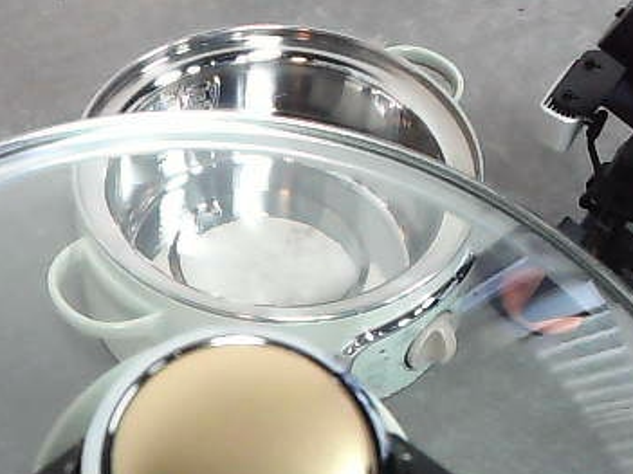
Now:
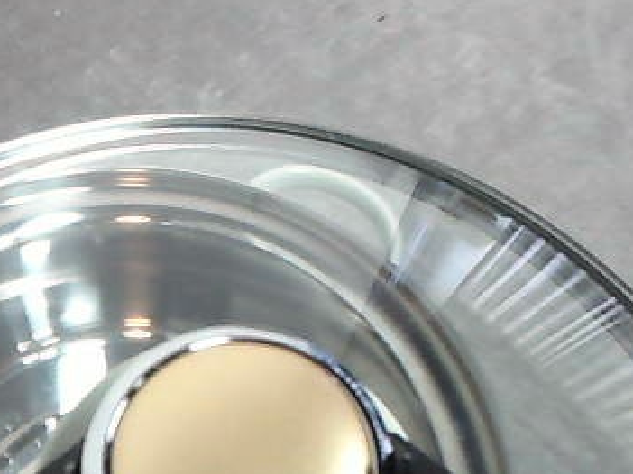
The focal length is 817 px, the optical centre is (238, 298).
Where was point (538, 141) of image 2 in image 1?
hidden
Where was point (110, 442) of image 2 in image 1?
moved
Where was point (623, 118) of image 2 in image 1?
out of view
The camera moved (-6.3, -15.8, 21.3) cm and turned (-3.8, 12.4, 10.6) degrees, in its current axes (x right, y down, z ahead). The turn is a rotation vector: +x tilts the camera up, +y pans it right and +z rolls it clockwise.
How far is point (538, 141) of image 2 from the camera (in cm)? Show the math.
Match in image 1: hidden, so can't triangulate
Estimated depth ≈ 52.7 cm
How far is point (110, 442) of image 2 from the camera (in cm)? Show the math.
Match in image 1: it moved, so can't triangulate
Estimated depth ≈ 10.9 cm
